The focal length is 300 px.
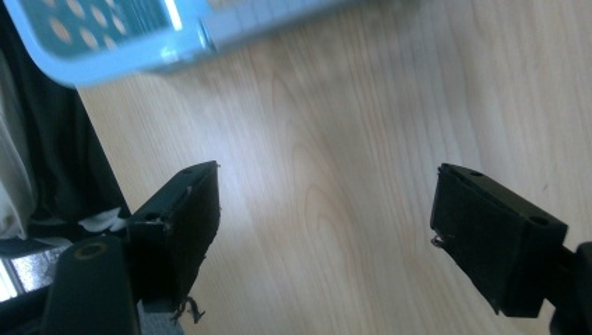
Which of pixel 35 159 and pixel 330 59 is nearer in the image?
pixel 330 59

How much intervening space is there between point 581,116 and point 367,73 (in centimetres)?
14.0

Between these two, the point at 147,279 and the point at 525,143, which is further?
the point at 525,143

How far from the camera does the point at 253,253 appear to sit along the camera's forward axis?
0.214 meters

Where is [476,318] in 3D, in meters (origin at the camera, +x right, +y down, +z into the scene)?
(0.133, 0.111, 0.221)

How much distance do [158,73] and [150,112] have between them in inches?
1.02

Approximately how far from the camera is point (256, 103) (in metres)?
0.196

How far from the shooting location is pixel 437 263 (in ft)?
0.699

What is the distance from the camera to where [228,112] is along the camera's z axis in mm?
197

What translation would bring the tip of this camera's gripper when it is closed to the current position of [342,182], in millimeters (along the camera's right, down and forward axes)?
(23, 4, 91)

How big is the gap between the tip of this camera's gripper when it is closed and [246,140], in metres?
0.100

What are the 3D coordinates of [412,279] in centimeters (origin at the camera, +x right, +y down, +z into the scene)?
(8.4, 8.1, 21.6)

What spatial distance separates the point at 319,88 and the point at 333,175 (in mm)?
57

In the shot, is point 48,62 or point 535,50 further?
point 535,50

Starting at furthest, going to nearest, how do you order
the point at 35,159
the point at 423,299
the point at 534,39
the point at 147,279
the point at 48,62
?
the point at 35,159, the point at 423,299, the point at 534,39, the point at 48,62, the point at 147,279

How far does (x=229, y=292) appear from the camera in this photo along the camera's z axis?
220mm

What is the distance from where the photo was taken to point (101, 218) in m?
0.325

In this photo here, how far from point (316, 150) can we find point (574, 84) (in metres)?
0.167

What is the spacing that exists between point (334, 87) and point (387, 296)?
0.153 meters

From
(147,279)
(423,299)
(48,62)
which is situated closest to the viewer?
(147,279)

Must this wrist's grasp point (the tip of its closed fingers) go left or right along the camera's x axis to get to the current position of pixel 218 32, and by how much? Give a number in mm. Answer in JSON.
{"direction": "left", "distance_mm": 37}

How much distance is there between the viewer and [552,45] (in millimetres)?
186

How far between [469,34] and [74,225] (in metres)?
0.420

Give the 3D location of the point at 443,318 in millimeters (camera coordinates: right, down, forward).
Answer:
(108, 111, 221)

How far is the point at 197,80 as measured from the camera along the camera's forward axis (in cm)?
19.4

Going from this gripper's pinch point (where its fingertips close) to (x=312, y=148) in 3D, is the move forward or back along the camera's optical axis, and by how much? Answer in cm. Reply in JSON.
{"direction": "forward", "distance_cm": 8.8}

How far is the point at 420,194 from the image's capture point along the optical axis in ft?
0.671
